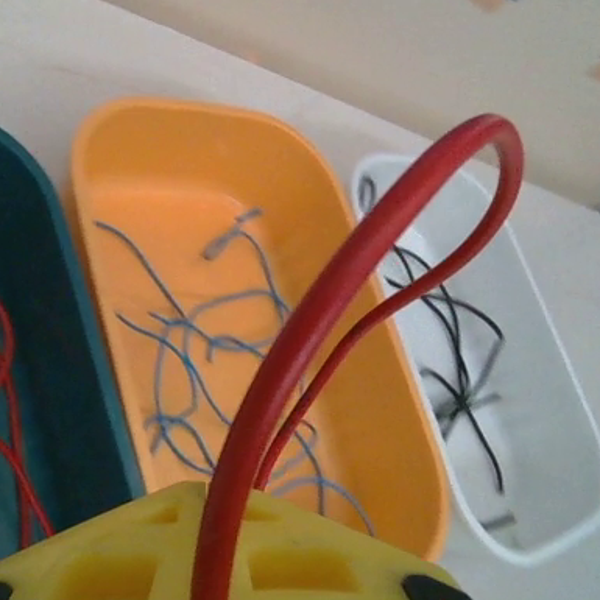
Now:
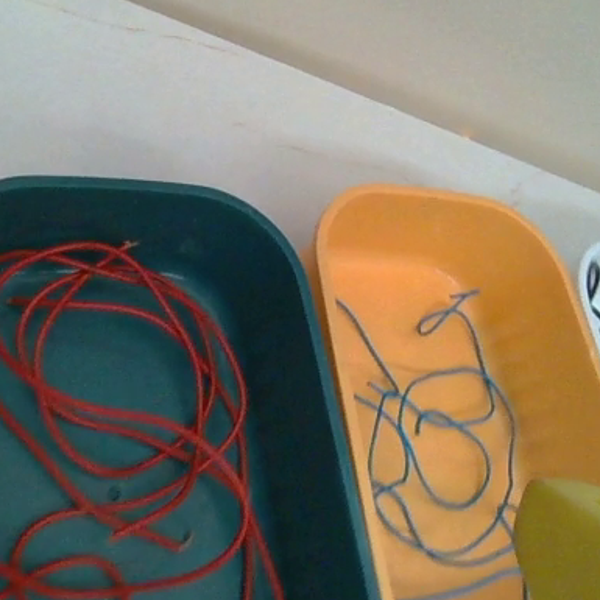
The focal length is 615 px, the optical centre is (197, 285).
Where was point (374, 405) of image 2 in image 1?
[157, 336]
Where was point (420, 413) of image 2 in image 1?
[210, 340]
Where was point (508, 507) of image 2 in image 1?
[301, 421]
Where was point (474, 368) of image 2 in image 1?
[264, 289]
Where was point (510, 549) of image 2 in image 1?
[304, 458]
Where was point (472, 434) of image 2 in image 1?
[265, 355]
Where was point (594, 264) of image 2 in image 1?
[367, 178]
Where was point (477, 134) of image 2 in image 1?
[259, 59]
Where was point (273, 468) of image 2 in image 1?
[44, 414]
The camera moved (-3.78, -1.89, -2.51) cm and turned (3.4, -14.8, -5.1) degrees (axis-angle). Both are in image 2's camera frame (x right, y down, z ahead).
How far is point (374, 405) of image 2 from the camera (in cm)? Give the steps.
Same point in image 1: (157, 336)
Lens distortion: small
With the camera's turn undone = (157, 336) rotated by (-3.4, 14.8, 5.1) degrees = (311, 378)
Parallax in x = 311 - 374 = -63 px
Pixels from centre = 311 - 197 = 114 px
Depth = (focal length × move right - pixels from centre × move ahead) / parallax = (615 × (-3.78) - 114 × (-2.51)) / (-63) = (-2324.7 - (-286.14)) / (-63) = -2038.56 / (-63) = 32.4 cm
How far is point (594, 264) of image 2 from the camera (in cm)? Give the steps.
Same point in image 1: (367, 178)
Lens distortion: small
With the camera's turn undone = (367, 178) rotated by (-3.4, 14.8, 5.1) degrees = (562, 230)
Parallax in y = 230 - 264 = -34 px
Pixels from centre = 230 - 285 = -55 px
Depth = (focal length × move down - pixels from centre × move ahead) / parallax = (615 × (-1.89) - (-55) × (-2.51)) / (-34) = (-1162.35 - 138.05) / (-34) = -1300.4 / (-34) = 38.2 cm
